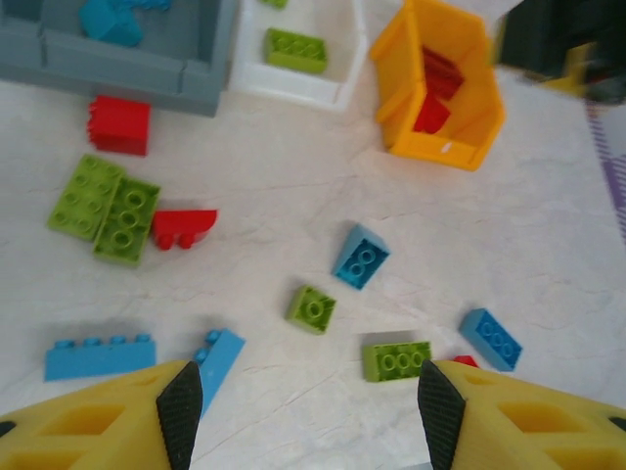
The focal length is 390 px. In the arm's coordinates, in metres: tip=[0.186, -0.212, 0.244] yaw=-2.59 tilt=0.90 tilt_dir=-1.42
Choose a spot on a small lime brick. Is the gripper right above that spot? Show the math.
Small lime brick: at (313, 308)
Going straight down, the gripper lands at: (175, 378)
Offset right in the image ≈ 0.105 m
Offset up in the image ≈ 0.055 m
Image right, in the arm's axes = (cos(yaw), sin(yaw)) = (cos(-2.59), sin(-2.59)) = (-0.852, -0.524)
Image up, in the arm's axes = (-sin(yaw), cos(yaw)) = (0.524, -0.852)
Move = offset right * image right + offset up * image up = 0.105 * (-0.852, -0.524) + 0.055 * (0.524, -0.852) = (-0.061, -0.102) m
Goal = tip + move = (0.186, -0.212) + (-0.061, -0.102) = (0.125, -0.314) m
Length of the move = sqrt((-0.061)^2 + (-0.102)^2) = 0.119 m
Lined up (within 0.02 m)? 0.119 >= 0.02, so no
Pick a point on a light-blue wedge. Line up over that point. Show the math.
Light-blue wedge: at (220, 355)
Going straight down, the gripper lands at: (175, 378)
Offset right in the image ≈ 0.026 m
Offset up in the image ≈ 0.015 m
Image right, in the arm's axes = (cos(yaw), sin(yaw)) = (cos(-2.59), sin(-2.59)) = (-0.852, -0.524)
Image up, in the arm's axes = (-sin(yaw), cos(yaw)) = (0.524, -0.852)
Move = offset right * image right + offset up * image up = 0.026 * (-0.852, -0.524) + 0.015 * (0.524, -0.852) = (-0.014, -0.026) m
Goal = tip + move = (0.186, -0.212) + (-0.014, -0.026) = (0.172, -0.238) m
Length of the move = sqrt((-0.014)^2 + (-0.026)^2) = 0.030 m
Already lined up (within 0.02 m)? 0.030 >= 0.02, so no
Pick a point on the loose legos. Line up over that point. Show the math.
Loose legos: at (361, 257)
Going straight down, the gripper lands at: (175, 378)
Offset right in the image ≈ 0.149 m
Offset up in the image ≈ 0.103 m
Image right, in the arm's axes = (cos(yaw), sin(yaw)) = (cos(-2.59), sin(-2.59)) = (-0.852, -0.524)
Image up, in the arm's axes = (-sin(yaw), cos(yaw)) = (0.524, -0.852)
Move = offset right * image right + offset up * image up = 0.149 * (-0.852, -0.524) + 0.103 * (0.524, -0.852) = (-0.073, -0.166) m
Goal = tip + move = (0.186, -0.212) + (-0.073, -0.166) = (0.113, -0.378) m
Length of the move = sqrt((-0.073)^2 + (-0.166)^2) = 0.181 m
Already lined up (within 0.02 m)? 0.181 >= 0.02, so no
